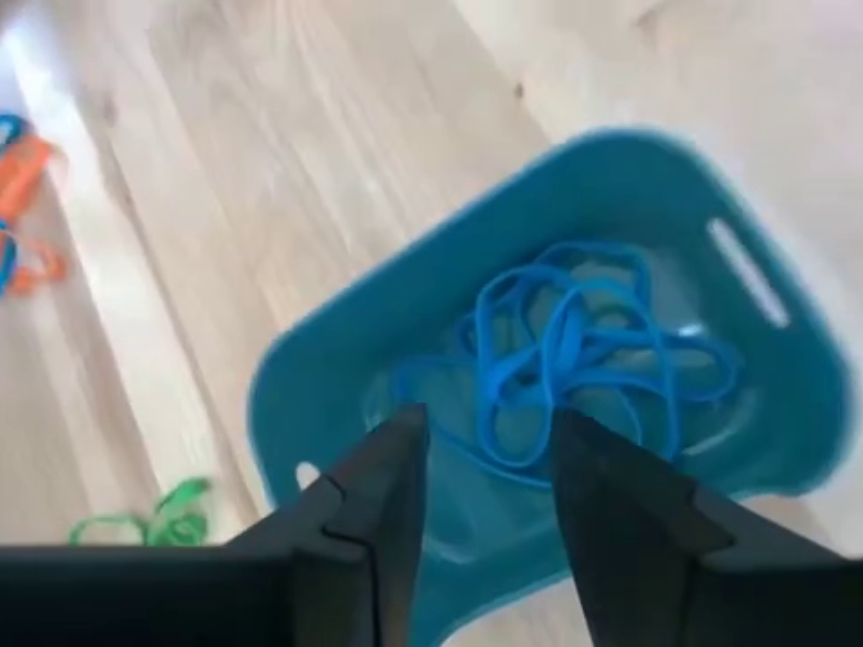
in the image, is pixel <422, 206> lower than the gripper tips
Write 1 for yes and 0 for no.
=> 0
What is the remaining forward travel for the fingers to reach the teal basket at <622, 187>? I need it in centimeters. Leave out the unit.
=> 8
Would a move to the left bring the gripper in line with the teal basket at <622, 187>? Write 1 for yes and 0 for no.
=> 0
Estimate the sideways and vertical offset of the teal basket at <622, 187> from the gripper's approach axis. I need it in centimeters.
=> 4 right, 3 up
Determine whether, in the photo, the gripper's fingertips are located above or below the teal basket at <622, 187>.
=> below
